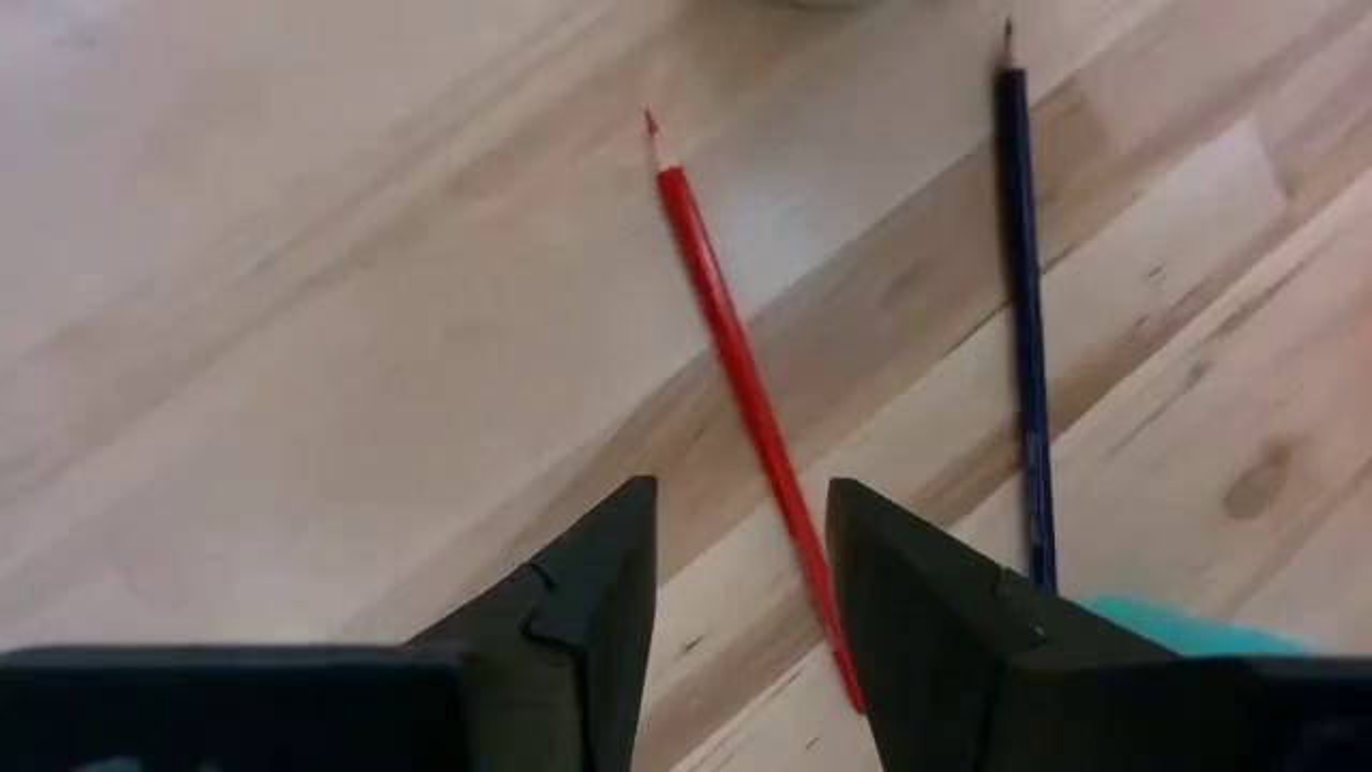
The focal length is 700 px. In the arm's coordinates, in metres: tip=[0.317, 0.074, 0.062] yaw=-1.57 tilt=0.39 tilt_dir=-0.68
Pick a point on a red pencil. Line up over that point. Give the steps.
Red pencil: pixel (749, 397)
Going straight down, the gripper lands at: (658, 451)
Gap right in the picture ≈ 0.024 m
Gap up in the picture ≈ 0.014 m
Picture right, in the arm's axes = (cos(yaw), sin(yaw)) = (cos(-1.57), sin(-1.57)) = (0.001, -1.000)
Picture up, in the arm's axes = (-sin(yaw), cos(yaw)) = (1.000, 0.001)
Move = gap right × picture right + gap up × picture up = 0.024 × (0.001, -1.000) + 0.014 × (1.000, 0.001) = (0.014, -0.024) m
New position = tip + move = (0.317, 0.074) + (0.014, -0.024) = (0.331, 0.050) m
Distance to move = √(0.014² + (-0.024)²) = 0.028 m
Lined up already (within 0.02 m)? 0.028 ≥ 0.02, so no
